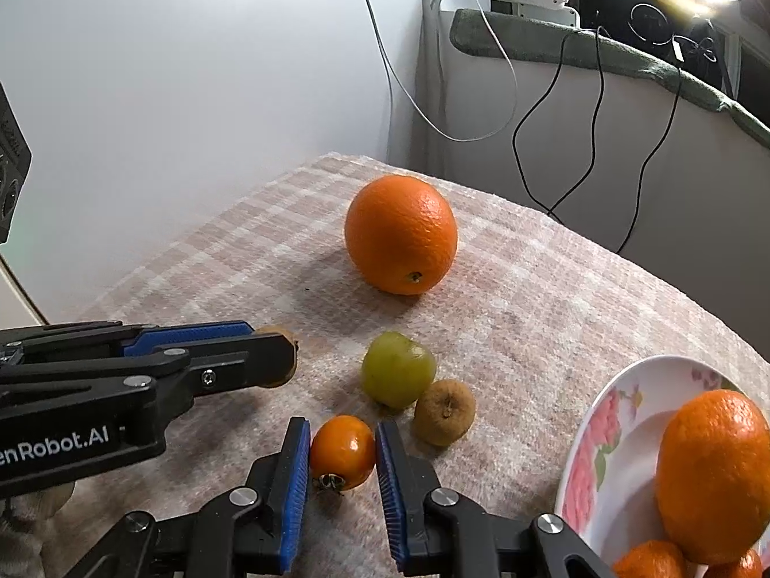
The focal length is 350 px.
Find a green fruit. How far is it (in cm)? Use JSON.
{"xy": [398, 367], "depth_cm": 14.5}
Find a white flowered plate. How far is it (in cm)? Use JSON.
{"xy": [605, 497], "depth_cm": 9.9}
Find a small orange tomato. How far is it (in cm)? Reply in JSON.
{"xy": [341, 460], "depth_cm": 10.9}
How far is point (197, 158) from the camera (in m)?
0.278
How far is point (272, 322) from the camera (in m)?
0.195
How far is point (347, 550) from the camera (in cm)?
11.6
